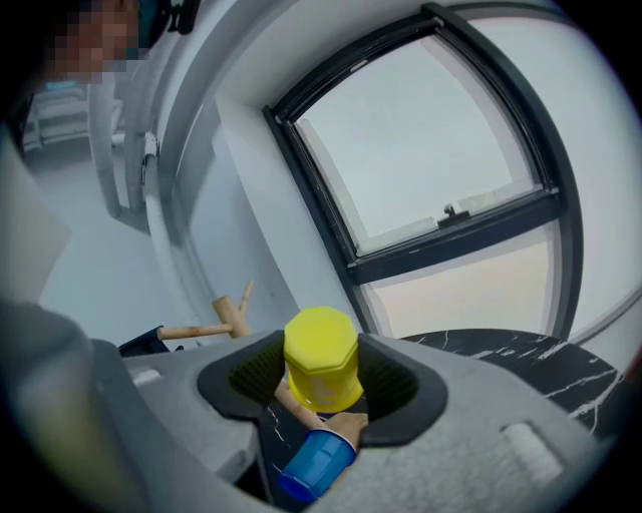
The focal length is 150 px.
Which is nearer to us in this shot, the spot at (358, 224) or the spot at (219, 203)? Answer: spot at (219, 203)
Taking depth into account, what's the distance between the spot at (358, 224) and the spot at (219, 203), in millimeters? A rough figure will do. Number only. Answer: 560
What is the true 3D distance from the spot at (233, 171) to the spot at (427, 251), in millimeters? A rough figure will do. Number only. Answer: 671
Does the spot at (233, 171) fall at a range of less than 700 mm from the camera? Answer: yes
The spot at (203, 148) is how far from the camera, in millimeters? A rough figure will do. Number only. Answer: 466
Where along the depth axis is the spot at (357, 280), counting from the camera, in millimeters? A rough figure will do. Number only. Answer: 617
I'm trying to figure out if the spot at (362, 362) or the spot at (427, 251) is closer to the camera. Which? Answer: spot at (362, 362)
